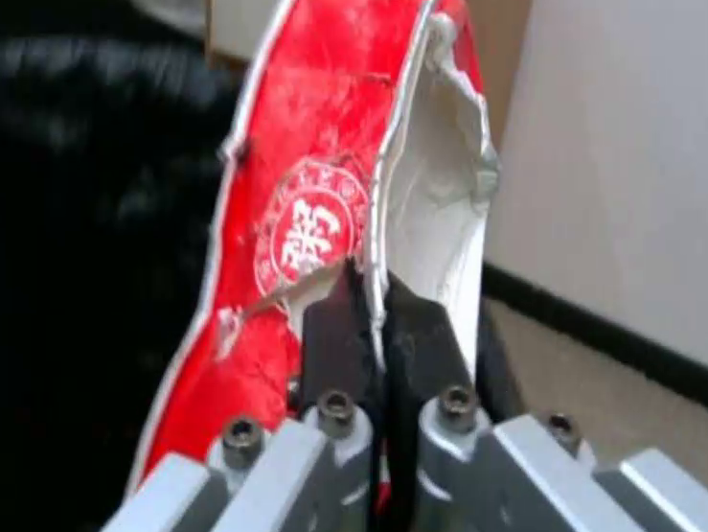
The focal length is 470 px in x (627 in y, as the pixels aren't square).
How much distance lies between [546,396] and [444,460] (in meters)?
0.689

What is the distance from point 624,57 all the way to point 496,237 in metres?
0.283

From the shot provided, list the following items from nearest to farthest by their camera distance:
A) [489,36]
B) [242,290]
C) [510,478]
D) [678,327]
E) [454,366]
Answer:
1. [510,478]
2. [454,366]
3. [242,290]
4. [489,36]
5. [678,327]

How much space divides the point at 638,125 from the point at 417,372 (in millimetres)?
788

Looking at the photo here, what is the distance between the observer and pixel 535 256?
85.9 centimetres

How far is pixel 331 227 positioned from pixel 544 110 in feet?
2.466

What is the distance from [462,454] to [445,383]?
15 mm

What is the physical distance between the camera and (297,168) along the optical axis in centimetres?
16.8

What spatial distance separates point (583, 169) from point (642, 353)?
0.247m

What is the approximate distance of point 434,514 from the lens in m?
0.091

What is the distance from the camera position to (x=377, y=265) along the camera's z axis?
0.130 m

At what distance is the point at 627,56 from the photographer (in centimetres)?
73.8

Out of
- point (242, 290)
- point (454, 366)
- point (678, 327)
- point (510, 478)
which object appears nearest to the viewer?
point (510, 478)

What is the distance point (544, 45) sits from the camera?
0.793 m

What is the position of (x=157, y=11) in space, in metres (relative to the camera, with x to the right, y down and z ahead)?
(-0.305, -0.297, 0.716)

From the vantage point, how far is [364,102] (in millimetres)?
170

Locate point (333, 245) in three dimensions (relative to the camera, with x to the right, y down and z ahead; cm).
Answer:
(-0.7, -0.5, 15.4)

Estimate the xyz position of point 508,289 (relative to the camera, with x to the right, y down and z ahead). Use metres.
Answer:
(0.285, 0.033, 0.889)

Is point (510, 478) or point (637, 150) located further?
point (637, 150)

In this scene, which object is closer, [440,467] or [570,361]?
[440,467]

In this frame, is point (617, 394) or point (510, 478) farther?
point (617, 394)

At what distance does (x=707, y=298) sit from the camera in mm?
739

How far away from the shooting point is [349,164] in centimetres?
16.5
